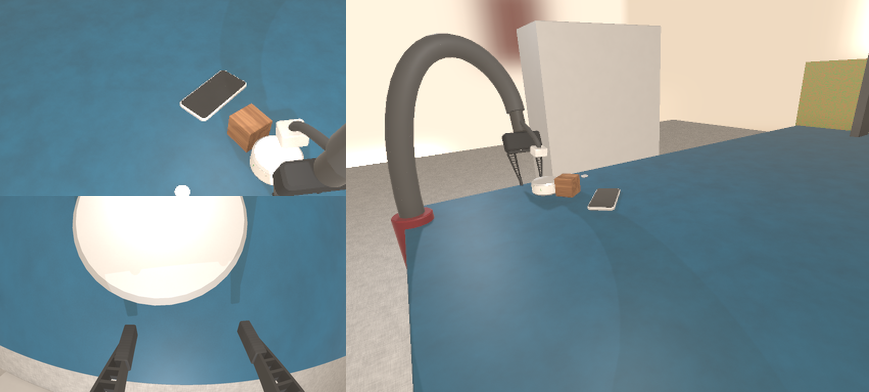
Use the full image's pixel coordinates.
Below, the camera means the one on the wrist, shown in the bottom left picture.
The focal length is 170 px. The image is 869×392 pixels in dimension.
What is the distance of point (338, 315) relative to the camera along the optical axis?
12.5 cm

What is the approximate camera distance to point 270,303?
0.112 m

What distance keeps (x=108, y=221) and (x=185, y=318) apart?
75mm

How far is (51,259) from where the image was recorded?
94 mm

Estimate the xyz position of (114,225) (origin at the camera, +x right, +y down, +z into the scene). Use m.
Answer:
(-0.024, -0.029, 0.062)

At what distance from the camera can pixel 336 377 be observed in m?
1.098

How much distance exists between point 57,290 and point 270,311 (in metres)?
0.159

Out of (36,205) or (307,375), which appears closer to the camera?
(36,205)

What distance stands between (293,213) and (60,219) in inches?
7.19

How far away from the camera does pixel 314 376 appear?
101.1 centimetres

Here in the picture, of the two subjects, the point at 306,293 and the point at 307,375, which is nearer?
the point at 306,293

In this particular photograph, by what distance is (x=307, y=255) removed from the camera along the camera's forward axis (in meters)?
0.109

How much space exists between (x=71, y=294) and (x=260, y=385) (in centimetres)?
125.5

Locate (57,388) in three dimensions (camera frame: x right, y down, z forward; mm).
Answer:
(-793, 647, 814)

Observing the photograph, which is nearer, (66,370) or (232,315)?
(232,315)

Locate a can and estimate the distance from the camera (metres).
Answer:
(159, 244), 0.065 metres

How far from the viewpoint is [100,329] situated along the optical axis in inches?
4.11

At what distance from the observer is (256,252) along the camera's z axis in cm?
10.5
